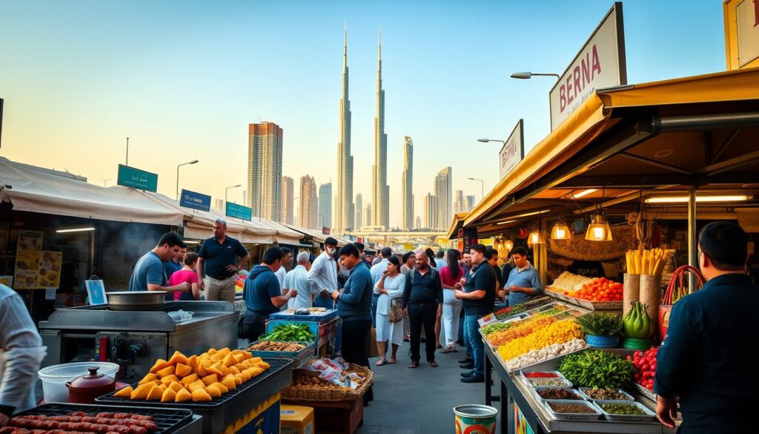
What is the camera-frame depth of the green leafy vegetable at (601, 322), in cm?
420.7
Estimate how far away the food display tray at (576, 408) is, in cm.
294.3
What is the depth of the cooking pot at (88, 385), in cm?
303.9
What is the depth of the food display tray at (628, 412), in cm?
291.6
